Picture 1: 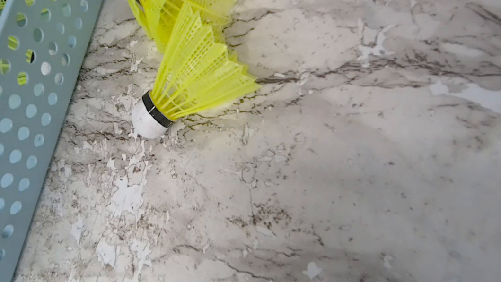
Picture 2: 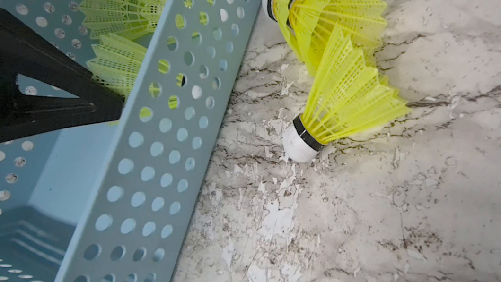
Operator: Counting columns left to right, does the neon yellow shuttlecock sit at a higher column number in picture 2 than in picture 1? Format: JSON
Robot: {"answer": "yes"}
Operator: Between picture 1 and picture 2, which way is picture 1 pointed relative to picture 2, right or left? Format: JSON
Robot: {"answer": "right"}
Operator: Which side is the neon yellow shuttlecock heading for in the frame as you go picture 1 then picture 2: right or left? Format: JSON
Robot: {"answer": "right"}
